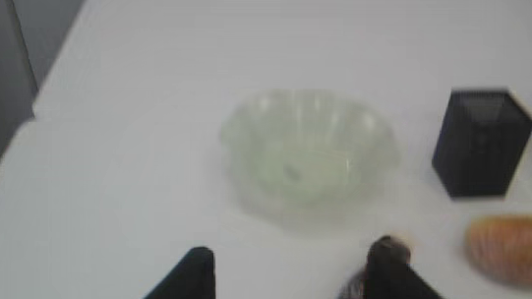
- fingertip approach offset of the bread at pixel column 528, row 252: 12.3 in.
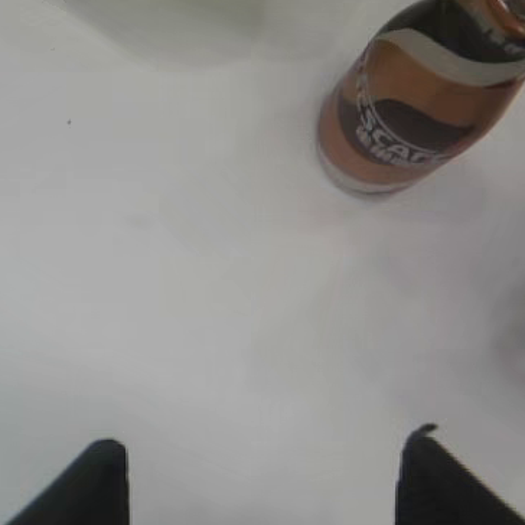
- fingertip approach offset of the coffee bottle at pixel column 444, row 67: 5.9 in.
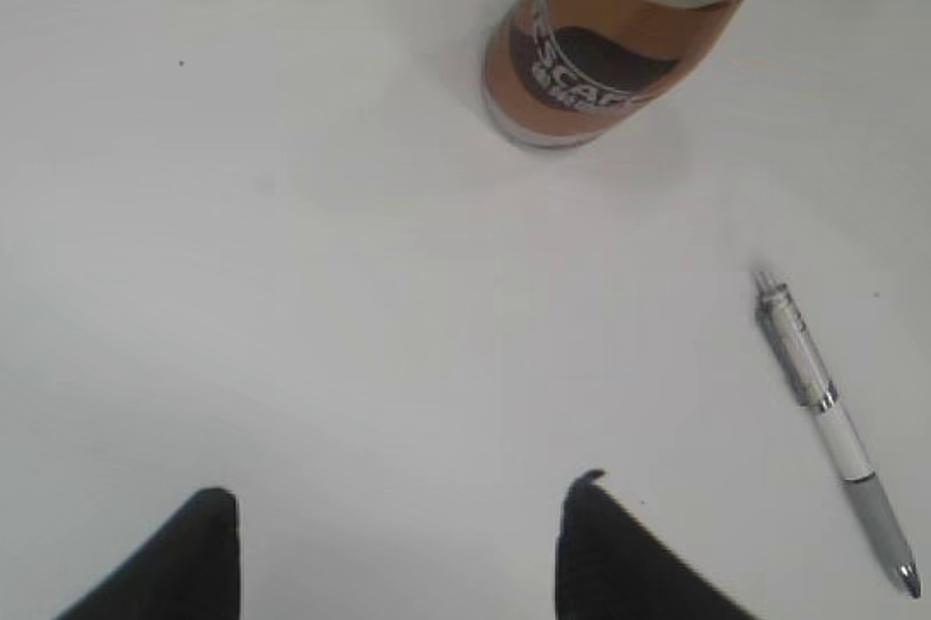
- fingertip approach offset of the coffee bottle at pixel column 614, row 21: 6.1 in.
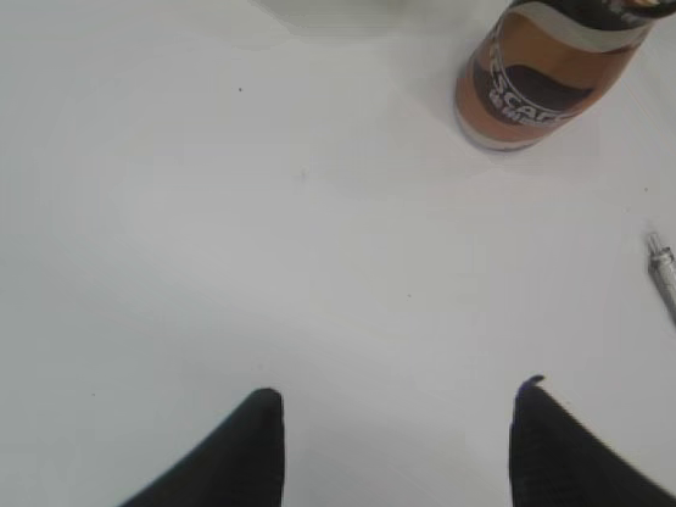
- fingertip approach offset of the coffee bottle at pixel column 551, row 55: 6.1 in.
